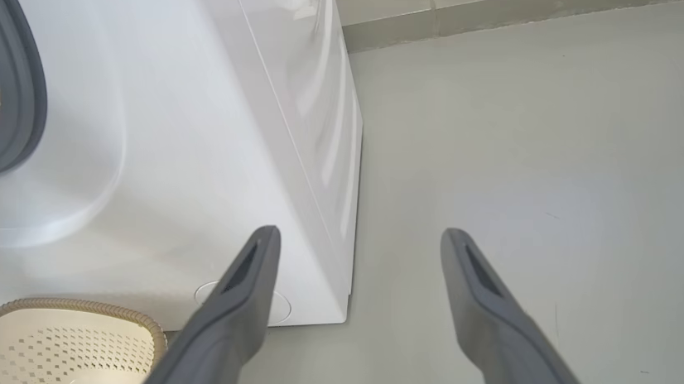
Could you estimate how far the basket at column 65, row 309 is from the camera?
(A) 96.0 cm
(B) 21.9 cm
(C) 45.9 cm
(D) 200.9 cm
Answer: C
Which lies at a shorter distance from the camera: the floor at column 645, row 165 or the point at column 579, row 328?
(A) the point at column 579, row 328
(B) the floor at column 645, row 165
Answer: A
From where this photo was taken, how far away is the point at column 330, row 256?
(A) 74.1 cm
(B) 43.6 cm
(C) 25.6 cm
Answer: B
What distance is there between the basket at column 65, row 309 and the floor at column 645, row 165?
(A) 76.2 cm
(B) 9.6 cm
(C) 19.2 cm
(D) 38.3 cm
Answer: A
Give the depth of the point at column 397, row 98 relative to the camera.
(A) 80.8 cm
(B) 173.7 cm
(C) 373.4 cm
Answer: A
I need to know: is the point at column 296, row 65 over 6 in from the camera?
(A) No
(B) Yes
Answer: B
